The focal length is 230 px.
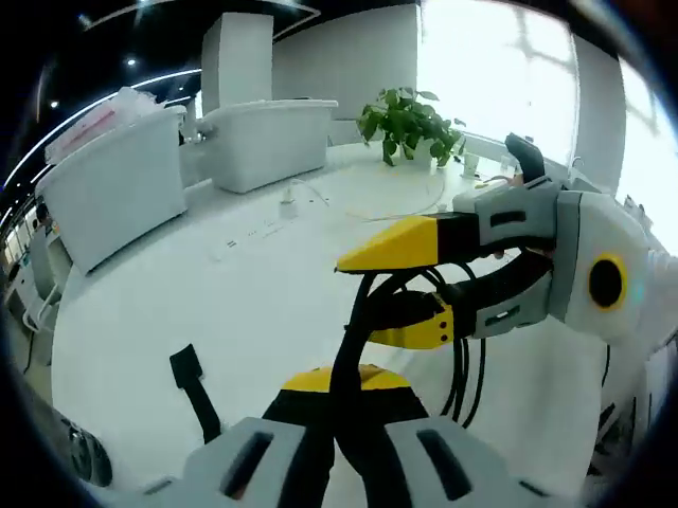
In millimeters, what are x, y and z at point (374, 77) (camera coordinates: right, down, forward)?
(340, -2191, 2044)

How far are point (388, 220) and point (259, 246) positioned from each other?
23.6cm

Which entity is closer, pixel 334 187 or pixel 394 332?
pixel 394 332

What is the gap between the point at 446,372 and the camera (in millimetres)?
173

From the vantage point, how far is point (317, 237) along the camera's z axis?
1.177ft

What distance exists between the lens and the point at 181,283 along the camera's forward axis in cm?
26.3

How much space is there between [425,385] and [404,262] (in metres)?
0.136

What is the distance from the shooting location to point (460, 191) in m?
0.591

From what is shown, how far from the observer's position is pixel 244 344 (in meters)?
0.196

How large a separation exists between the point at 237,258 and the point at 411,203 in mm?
379

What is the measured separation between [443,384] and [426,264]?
138mm

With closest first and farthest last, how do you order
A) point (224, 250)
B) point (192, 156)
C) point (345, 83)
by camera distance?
point (224, 250) → point (192, 156) → point (345, 83)

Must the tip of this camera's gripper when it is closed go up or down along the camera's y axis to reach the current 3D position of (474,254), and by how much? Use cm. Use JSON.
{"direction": "up", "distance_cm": 5.2}

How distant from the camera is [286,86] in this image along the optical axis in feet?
9.307

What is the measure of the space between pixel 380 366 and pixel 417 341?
0.095m

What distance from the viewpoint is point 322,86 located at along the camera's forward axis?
98.51 inches

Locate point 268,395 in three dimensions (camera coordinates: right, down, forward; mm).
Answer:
(-66, 117, 156)

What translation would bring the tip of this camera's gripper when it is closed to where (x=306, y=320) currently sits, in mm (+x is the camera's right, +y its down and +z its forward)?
(-39, 15, 102)

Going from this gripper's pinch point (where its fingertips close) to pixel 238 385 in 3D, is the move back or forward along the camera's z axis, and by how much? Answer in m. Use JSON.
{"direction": "forward", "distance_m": 0.035}

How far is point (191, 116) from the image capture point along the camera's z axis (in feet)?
10.963

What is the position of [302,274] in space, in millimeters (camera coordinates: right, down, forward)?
(-57, 21, 286)

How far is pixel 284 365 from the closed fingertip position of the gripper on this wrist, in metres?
0.093

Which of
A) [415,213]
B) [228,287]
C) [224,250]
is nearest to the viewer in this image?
[228,287]

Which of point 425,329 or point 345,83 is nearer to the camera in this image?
point 425,329

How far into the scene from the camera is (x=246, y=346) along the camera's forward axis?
0.639 feet

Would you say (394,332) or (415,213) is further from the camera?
(415,213)

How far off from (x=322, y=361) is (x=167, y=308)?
0.722ft
